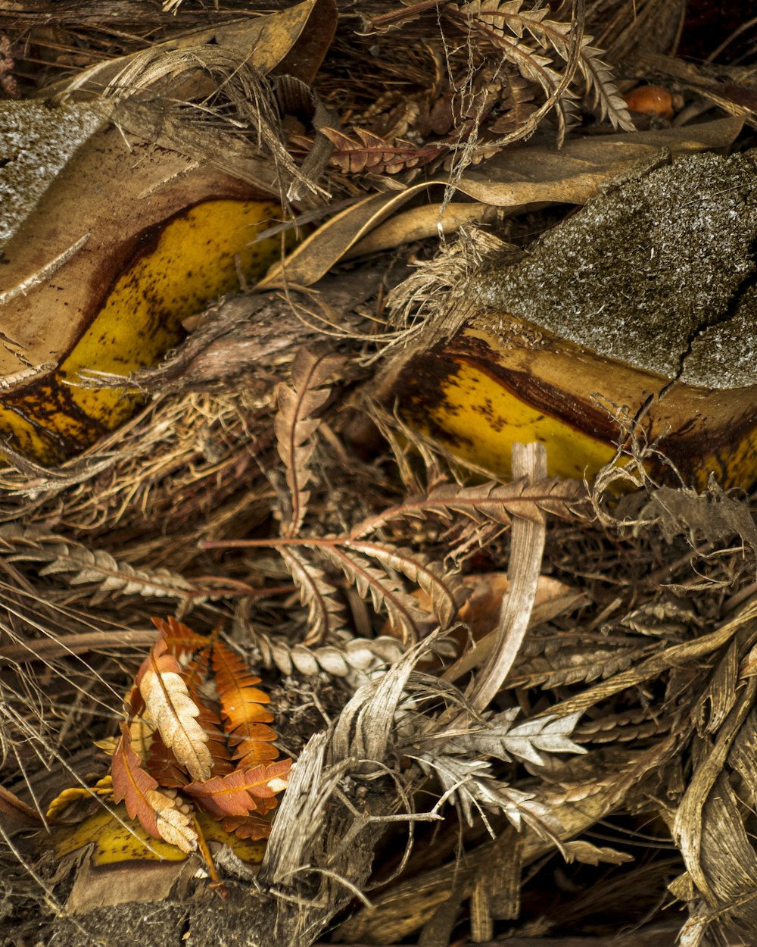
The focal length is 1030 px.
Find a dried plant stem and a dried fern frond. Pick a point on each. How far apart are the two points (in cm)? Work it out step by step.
Dried plant stem: at (518, 583), depth: about 35.8 cm
Dried fern frond: at (483, 504), depth: about 35.5 cm
Difference in the image plane: about 3.0 cm
Depth difference = 35.8 - 35.5 = 0.3 cm
Distance = sqrt(difference in the image plane^2 + depth difference^2) = sqrt(3.0^2 + 0.3^2) = 3.0 cm
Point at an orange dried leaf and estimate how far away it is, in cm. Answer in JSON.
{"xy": [148, 799], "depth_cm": 32.6}
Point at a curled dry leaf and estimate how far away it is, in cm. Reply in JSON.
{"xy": [174, 711], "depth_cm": 34.0}
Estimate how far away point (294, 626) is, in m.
0.401
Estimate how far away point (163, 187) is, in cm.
34.4
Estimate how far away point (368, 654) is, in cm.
37.2
